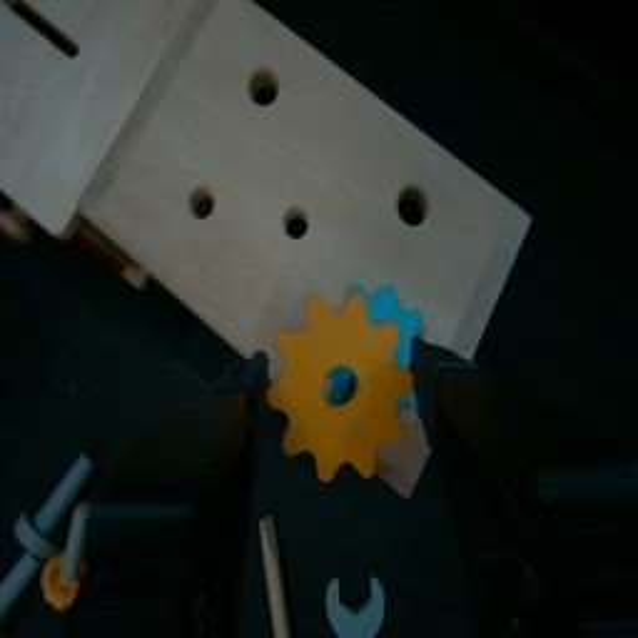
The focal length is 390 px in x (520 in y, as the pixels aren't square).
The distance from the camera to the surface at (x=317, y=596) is 11.4 inches.
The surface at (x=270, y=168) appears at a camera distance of 7.7 inches.
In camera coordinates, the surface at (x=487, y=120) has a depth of 13.4 inches.
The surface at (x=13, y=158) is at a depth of 8.2 inches.
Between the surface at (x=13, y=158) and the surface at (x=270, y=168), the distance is 5.5 inches.
